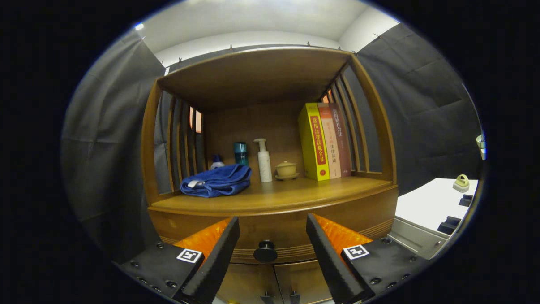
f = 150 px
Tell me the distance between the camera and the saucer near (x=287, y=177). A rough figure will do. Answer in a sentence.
Its depth is about 21 in.
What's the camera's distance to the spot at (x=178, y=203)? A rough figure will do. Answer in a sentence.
It's about 11 in away.
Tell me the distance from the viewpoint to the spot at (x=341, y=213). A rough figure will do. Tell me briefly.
Roughly 9 in.
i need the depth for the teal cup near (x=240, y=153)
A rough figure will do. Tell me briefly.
About 24 in.
